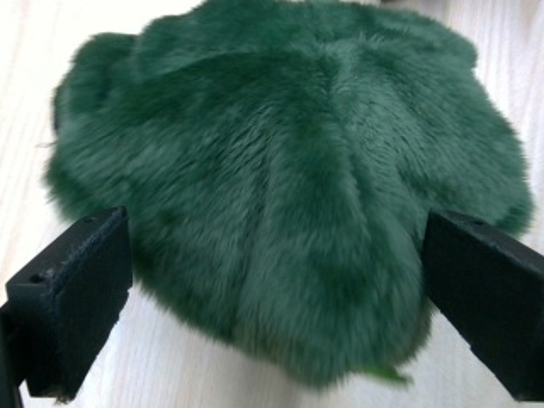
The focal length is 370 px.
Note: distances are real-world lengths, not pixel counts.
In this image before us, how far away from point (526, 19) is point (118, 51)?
187mm

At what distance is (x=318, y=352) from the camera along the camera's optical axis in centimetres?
9.6

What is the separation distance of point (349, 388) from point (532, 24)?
18.6cm

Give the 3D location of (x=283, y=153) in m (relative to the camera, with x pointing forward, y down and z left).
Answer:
(0.106, -0.014, -0.003)

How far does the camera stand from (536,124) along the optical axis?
17.4cm

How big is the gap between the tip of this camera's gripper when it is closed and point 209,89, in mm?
50

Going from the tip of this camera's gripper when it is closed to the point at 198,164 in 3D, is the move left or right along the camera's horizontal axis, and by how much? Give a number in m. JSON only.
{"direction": "left", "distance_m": 0.023}

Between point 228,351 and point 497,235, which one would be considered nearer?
point 497,235

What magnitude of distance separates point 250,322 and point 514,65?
171mm

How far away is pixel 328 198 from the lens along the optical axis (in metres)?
0.100

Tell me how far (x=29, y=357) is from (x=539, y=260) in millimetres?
97

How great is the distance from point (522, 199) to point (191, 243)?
0.105 meters

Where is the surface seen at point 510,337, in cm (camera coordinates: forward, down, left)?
(7.6, 2.6, -4.7)

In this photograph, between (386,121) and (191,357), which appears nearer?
(386,121)

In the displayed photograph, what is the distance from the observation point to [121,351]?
158 mm

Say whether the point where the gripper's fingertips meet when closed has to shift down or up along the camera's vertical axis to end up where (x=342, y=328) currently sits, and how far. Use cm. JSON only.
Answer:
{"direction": "down", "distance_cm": 2.5}

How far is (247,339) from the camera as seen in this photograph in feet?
0.340

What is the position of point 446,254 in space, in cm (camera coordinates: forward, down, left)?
(9.4, 1.2, -4.3)

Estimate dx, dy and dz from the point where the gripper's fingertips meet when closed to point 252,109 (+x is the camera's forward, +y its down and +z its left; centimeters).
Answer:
(0.1, -3.7, 0.7)

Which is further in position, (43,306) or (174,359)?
(174,359)

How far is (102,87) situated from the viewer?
0.130m

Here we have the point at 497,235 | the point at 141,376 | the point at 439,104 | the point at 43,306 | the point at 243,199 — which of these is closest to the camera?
the point at 43,306

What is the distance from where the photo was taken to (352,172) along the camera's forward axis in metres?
0.106

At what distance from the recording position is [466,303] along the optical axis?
0.088 metres

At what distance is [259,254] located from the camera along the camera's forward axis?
101 mm

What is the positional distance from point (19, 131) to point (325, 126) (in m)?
0.156

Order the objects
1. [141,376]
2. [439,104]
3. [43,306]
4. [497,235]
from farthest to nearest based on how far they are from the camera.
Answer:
[141,376] > [439,104] > [497,235] > [43,306]
